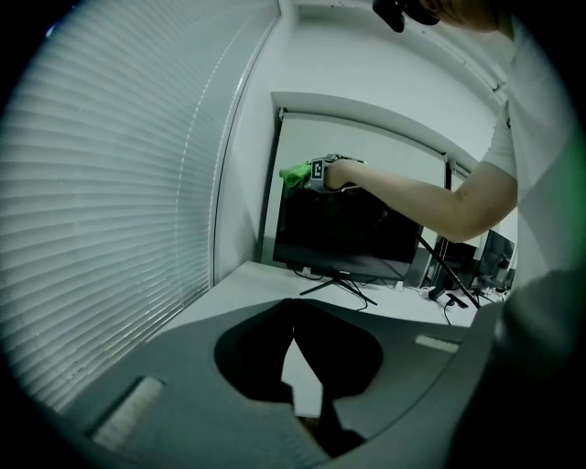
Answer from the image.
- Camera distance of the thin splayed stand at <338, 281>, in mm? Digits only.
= 639
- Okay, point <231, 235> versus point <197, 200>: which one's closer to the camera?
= point <197, 200>
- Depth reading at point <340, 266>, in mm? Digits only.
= 552
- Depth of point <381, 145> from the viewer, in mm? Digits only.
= 742
